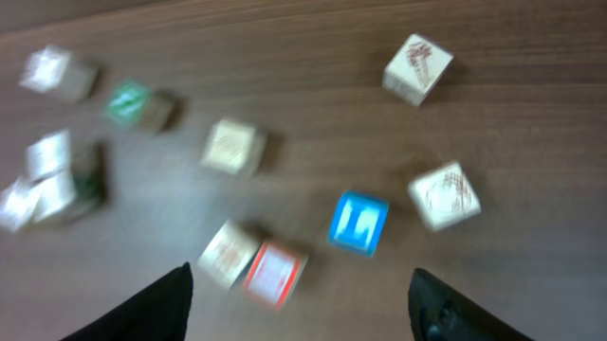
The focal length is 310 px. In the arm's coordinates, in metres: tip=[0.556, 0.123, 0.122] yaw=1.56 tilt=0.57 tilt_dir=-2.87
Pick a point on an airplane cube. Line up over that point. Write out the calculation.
Airplane cube: pixel (361, 212)
Spot straight below the gripper: (328, 242)
Error right in the image ≈ 0.021 m
Error up in the image ≈ 0.020 m
Image right, in the arm's axes = (cos(yaw), sin(yaw)) = (cos(1.56), sin(1.56)) = (0.011, 1.000)
Image up, in the arm's axes = (-sin(yaw), cos(yaw)) = (-1.000, 0.011)
Move = error right * image right + error up * image up = 0.021 * (0.011, 1.000) + 0.020 * (-1.000, 0.011) = (-0.020, 0.021) m
Target = tip + move = (0.556, 0.123) + (-0.020, 0.021) = (0.536, 0.144) m
Length of the move = sqrt((-0.020)^2 + 0.021^2) = 0.029 m
Lined up to begin with (within 0.02 m)? 0.029 >= 0.02, so no
